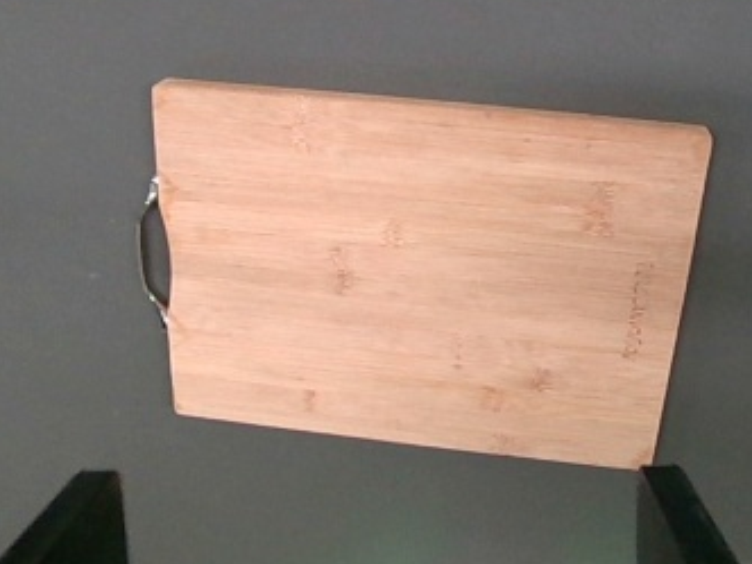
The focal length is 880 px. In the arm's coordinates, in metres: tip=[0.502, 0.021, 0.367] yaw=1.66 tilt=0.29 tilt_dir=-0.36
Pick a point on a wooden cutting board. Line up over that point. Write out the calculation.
Wooden cutting board: at (411, 272)
Going straight down, the gripper lands at: (499, 82)
Gap right in the picture ≈ -0.055 m
Gap up in the picture ≈ -0.121 m
Picture right, in the arm's axes = (cos(yaw), sin(yaw)) = (cos(1.66), sin(1.66)) = (-0.089, 0.996)
Picture up, in the arm's axes = (-sin(yaw), cos(yaw)) = (-0.996, -0.089)
Move = gap right × picture right + gap up × picture up = -0.055 × (-0.089, 0.996) + (-0.121) × (-0.996, -0.089) = (0.125, -0.044) m
New position = tip + move = (0.502, 0.021) + (0.125, -0.044) = (0.627, -0.023) m
Distance to move = √(0.125² + (-0.044)²) = 0.133 m
Already lined up (within 0.02 m)? 0.133 ≥ 0.02, so no
